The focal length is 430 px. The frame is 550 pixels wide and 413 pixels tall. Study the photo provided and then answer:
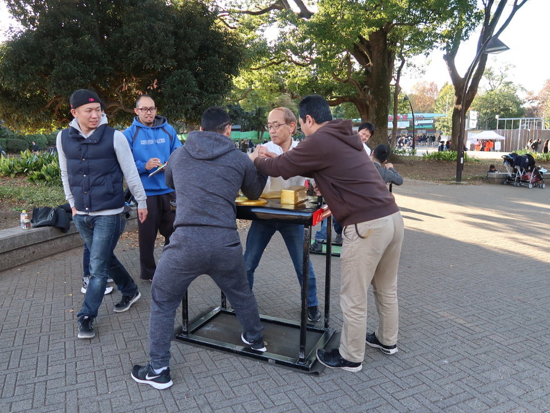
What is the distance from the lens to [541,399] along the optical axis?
2859 millimetres

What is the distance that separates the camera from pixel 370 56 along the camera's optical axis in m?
18.7

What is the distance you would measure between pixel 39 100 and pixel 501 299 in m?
9.09

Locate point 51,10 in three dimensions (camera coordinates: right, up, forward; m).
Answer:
(-4.04, 3.55, 7.65)

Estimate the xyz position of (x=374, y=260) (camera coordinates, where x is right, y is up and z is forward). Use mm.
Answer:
(685, -375, 2967)

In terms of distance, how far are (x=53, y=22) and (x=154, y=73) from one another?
6.40ft

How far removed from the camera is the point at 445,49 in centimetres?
1706

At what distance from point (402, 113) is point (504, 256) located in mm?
46046

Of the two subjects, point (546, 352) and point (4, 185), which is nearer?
point (546, 352)

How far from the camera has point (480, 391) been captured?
2.93 meters

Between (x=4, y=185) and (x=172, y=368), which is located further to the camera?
(x=4, y=185)

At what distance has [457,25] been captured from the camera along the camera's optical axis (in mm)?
16185

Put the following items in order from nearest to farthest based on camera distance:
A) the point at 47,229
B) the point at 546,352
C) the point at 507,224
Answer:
the point at 546,352, the point at 47,229, the point at 507,224

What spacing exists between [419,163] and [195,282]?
18.4m

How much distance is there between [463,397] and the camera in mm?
2851

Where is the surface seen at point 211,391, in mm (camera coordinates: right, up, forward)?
(-422, -1235, 2848)

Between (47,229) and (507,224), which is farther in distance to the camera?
(507,224)

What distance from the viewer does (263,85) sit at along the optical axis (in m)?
20.2

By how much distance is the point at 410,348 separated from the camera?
3500mm

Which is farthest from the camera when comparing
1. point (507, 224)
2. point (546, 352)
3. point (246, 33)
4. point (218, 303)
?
point (246, 33)

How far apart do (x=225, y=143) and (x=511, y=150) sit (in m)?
46.9

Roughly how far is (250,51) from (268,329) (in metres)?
13.4

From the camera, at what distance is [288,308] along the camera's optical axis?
14.1ft
